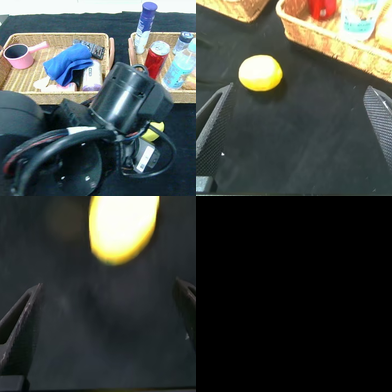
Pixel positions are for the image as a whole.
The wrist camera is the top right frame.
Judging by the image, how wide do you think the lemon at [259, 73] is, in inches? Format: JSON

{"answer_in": 3.2}

